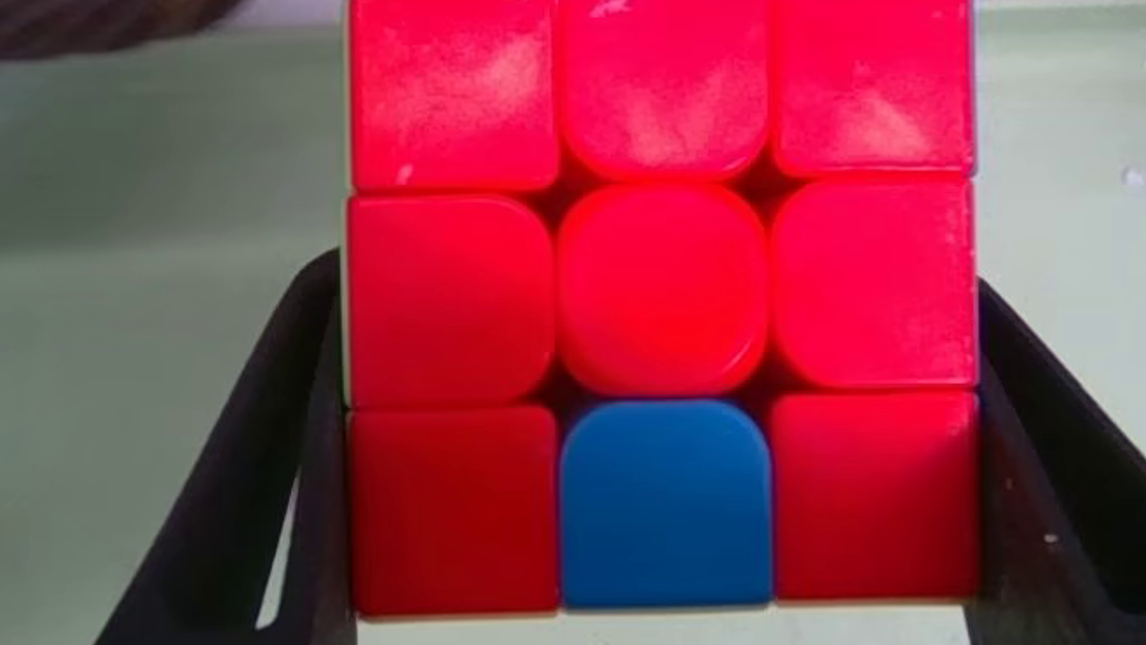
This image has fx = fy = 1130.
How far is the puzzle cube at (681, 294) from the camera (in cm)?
10.7
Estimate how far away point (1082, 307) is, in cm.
24.7
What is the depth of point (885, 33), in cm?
10.7
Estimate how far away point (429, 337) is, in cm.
10.6
